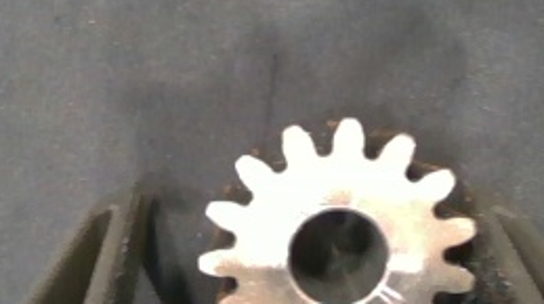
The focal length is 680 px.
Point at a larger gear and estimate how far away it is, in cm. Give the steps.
Position in the image: (339, 269)
Edge pixels: (226, 248), (444, 257)
Apparent span = √((444 - 226)² + (257 - 248)²) = 218 px
True span ≈ 3.7 cm
Distance = focal length × true span / apparent span = 680 × 3.7 / 218 = 11.5 cm
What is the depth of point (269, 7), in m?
0.123
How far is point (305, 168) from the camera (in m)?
0.113
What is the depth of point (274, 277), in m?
0.116
